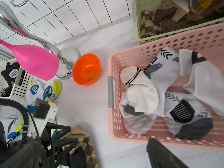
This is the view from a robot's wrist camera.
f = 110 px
The surface at (66, 104) vs the pink basket at (114, 120), which is nearer the lens?
Answer: the pink basket at (114, 120)
Estimate the camera's range to the surface at (122, 162). In inches, please.
Answer: 11.9 inches
From where the camera sits, does the surface at (164, 91) lie nearer than the surface at (221, 150)? Reply YES or NO.
Answer: NO
How far from the camera would you say the surface at (87, 84) is in inches?
Answer: 13.6 inches
Need the farther of the surface at (2, 167) and the surface at (172, 53) from the camera.
Answer: the surface at (172, 53)
